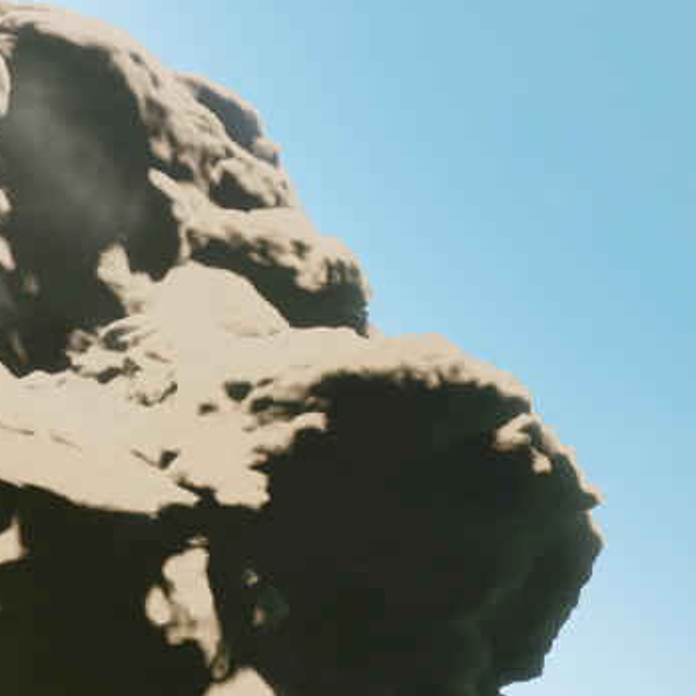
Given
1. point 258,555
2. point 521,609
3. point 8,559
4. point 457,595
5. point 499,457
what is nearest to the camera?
point 8,559

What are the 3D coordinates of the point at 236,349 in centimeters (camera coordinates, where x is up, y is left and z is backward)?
(23, 1070, -6059)

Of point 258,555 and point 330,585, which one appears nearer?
point 258,555

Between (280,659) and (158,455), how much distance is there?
533 inches

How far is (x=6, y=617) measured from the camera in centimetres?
3001

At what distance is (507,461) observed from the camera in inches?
1717

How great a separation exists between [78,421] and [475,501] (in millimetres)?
25295

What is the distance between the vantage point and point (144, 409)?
162 ft

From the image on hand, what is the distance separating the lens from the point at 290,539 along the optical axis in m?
42.2

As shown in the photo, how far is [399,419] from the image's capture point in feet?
144

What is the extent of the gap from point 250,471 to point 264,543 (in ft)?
14.2

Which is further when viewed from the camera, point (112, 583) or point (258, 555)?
point (258, 555)

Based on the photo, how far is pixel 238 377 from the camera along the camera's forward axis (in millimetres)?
47063

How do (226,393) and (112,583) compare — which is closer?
(112,583)

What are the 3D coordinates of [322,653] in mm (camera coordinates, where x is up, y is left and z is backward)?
(-18416, 1772, -42905)

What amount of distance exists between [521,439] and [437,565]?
10098 millimetres

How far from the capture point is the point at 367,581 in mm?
47191

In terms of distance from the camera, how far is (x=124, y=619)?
34.0m

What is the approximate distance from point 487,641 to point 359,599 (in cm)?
1133

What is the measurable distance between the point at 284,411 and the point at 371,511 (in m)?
8.88

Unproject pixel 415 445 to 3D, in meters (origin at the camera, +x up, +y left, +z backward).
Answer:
(-6.10, -4.38, -44.20)

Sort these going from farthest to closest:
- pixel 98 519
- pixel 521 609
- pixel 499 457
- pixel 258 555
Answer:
pixel 521 609 > pixel 499 457 > pixel 258 555 > pixel 98 519

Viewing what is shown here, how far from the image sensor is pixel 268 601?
127ft
